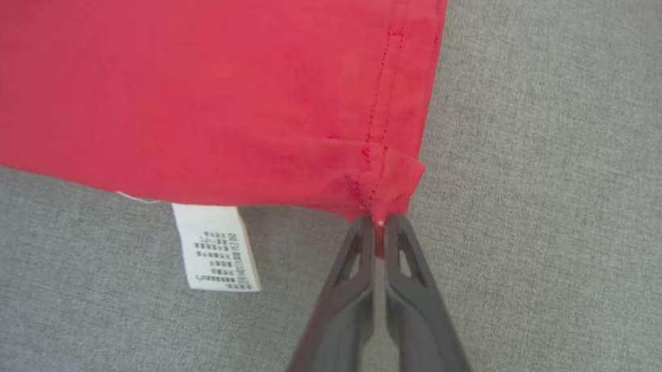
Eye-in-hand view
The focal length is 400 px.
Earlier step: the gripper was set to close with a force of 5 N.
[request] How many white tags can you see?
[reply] There is one white tag.
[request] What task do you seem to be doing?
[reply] You seem to be handling a piece of red fabric by its corner, perhaps to fold or spread it.
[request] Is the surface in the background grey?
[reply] Yes, the background surface is grey.
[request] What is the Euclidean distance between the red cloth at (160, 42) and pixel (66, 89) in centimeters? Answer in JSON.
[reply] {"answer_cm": 3.8}
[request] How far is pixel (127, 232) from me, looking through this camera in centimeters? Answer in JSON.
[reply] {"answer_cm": 16.0}
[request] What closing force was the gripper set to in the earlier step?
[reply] 5 N
